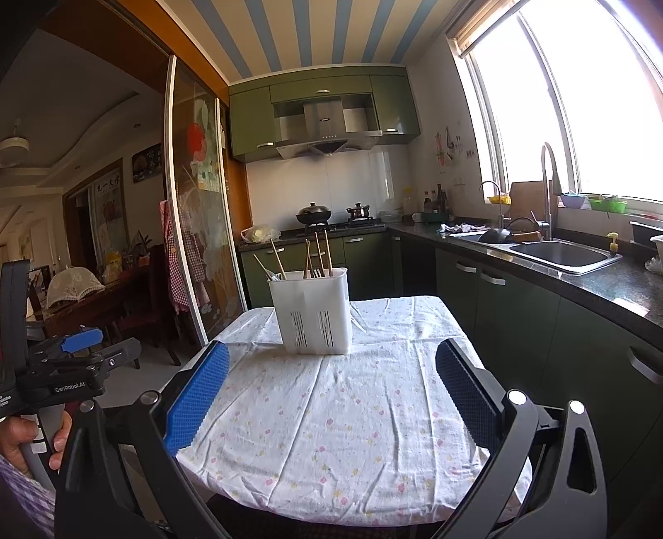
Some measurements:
camera range to the point at 241,70: 5 feet.
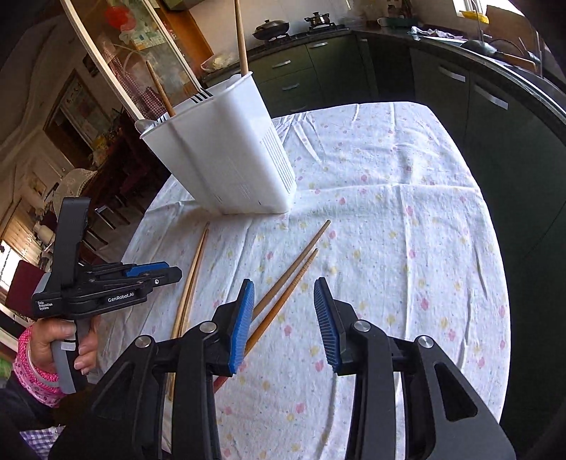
camera range to the point at 273,217: 1 foot.
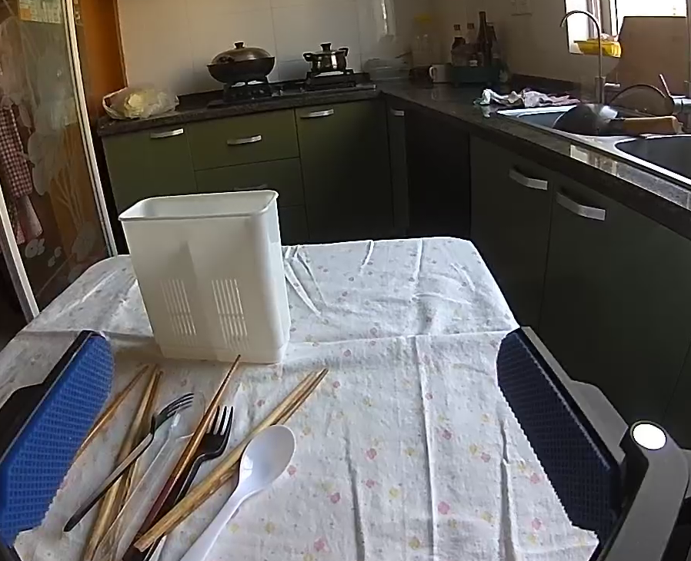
camera range to the point at 547,85: 5 feet.
